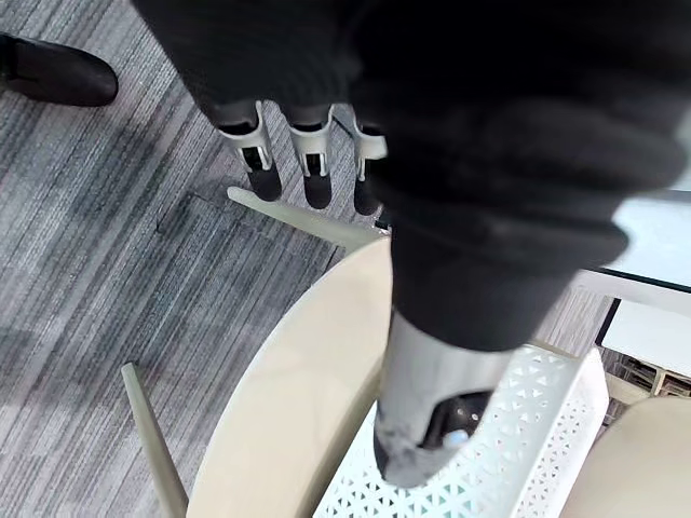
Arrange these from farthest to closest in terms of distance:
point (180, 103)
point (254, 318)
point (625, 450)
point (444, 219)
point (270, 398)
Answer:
point (254, 318), point (180, 103), point (625, 450), point (270, 398), point (444, 219)

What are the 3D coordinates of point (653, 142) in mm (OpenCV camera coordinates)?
(36, -15, 39)

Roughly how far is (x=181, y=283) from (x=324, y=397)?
16.30 inches

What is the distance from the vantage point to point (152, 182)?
492mm

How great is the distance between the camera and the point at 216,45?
5.4cm

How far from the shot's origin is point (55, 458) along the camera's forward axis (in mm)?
509

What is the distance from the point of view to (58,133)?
1.408ft

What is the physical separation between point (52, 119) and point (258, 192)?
0.453m

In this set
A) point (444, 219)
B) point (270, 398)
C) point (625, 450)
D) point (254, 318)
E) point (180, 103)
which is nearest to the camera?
point (444, 219)

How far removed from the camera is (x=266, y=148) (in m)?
0.141

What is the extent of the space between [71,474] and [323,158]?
0.698 m

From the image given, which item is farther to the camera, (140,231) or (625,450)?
(140,231)

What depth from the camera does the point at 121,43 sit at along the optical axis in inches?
17.25

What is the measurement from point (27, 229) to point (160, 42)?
1.823 feet

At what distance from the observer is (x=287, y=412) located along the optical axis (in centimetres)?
22.0

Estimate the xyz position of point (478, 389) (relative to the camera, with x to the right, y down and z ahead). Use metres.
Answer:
(0.023, 0.023, 0.061)

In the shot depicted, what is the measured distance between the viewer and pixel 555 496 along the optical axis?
1.162 feet

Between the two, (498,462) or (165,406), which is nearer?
(498,462)

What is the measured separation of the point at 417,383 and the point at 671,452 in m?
0.433

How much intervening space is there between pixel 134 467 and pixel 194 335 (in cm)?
25.8

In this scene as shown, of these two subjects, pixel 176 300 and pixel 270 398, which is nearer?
pixel 270 398

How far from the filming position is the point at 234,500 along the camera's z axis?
211 mm

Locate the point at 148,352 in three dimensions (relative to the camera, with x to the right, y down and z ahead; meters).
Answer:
(-0.342, 0.140, 0.544)
